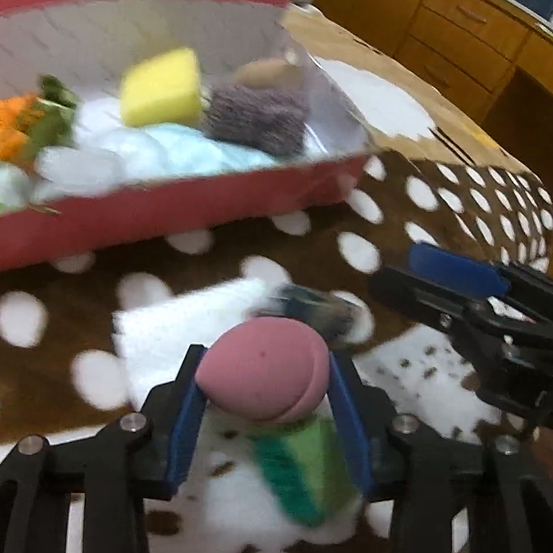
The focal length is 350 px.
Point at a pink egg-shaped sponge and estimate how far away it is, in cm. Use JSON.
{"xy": [263, 370], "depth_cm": 10.0}
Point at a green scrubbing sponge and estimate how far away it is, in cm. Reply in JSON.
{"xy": [309, 470], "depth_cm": 10.9}
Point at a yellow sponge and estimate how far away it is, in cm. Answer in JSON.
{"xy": [163, 86], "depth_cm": 20.6}
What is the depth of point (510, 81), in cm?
93.2
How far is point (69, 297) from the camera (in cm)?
15.0
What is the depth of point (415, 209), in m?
0.26
